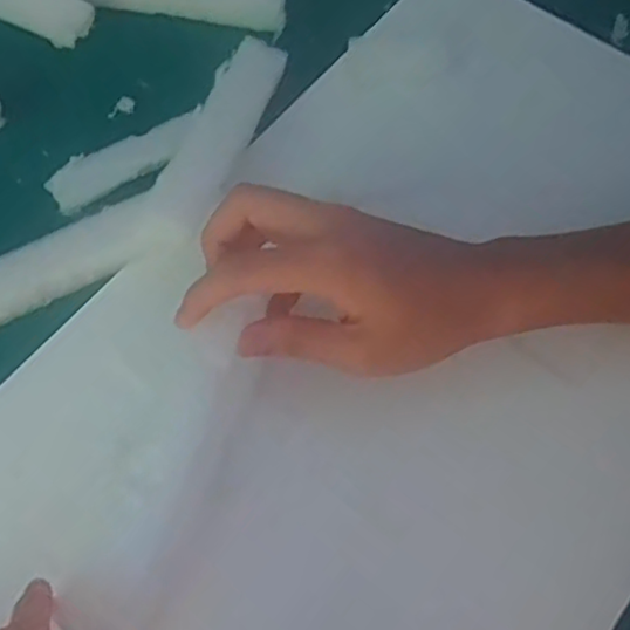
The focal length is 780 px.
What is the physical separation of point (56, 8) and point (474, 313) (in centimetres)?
34.2

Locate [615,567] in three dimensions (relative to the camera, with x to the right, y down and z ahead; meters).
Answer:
(0.140, 0.117, 0.381)

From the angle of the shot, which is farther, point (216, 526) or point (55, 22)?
point (55, 22)

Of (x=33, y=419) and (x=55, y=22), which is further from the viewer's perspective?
(x=55, y=22)

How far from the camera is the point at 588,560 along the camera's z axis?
1.257ft

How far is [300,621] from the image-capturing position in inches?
14.55

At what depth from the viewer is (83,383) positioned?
0.412 m

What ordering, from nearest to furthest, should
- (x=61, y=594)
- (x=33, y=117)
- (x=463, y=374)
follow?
1. (x=61, y=594)
2. (x=463, y=374)
3. (x=33, y=117)

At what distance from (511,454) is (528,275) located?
9.4 centimetres

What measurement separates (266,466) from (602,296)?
0.183 metres

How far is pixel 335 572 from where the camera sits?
378mm

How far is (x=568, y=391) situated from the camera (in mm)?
405

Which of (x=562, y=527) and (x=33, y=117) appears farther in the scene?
(x=33, y=117)

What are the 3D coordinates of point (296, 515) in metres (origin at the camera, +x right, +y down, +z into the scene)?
(-0.009, 0.096, 0.385)

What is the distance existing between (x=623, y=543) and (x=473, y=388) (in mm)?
99

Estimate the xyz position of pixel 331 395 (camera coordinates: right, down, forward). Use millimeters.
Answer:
(8, 40, 401)

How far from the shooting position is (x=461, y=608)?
375mm

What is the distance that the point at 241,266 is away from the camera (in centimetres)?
35.1

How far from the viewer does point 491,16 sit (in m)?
0.504

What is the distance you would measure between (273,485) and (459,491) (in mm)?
92

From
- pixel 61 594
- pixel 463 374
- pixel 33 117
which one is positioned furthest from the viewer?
pixel 33 117

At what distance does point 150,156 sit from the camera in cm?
45.5

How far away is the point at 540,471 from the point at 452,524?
5.1 cm
